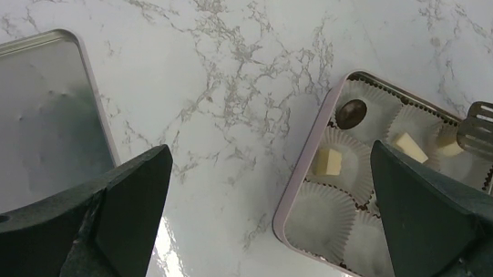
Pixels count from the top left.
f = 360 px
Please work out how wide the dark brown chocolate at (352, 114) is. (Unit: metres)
0.024
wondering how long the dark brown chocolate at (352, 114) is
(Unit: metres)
0.037
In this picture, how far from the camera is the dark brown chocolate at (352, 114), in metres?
0.375
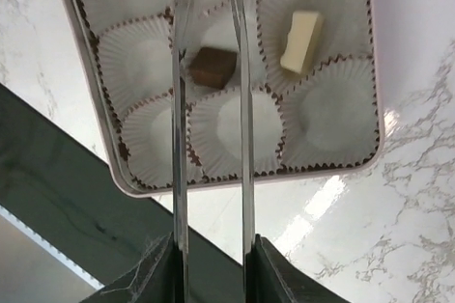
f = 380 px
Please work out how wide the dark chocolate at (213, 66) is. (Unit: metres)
0.029
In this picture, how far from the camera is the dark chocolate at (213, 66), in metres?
0.253
